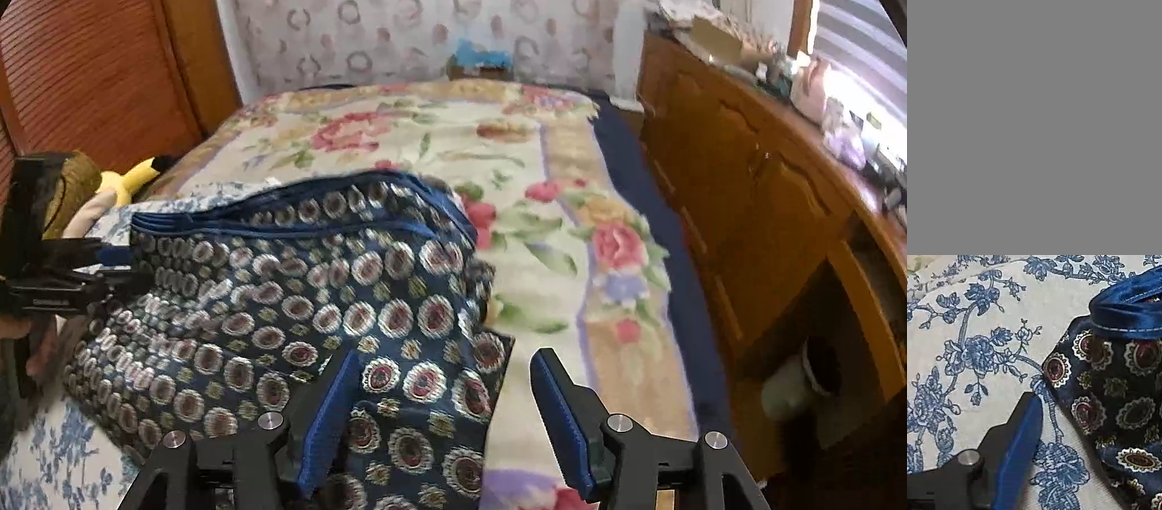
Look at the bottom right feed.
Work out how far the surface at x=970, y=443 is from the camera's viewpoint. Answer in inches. 5.1 in.
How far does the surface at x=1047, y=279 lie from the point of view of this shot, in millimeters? 169 mm.
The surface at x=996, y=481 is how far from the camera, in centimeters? 8.1 cm.
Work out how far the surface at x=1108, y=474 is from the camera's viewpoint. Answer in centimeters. 11.7 cm.
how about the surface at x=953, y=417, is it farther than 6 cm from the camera Yep.
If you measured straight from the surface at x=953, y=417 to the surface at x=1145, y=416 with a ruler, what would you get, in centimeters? 8.5 cm.
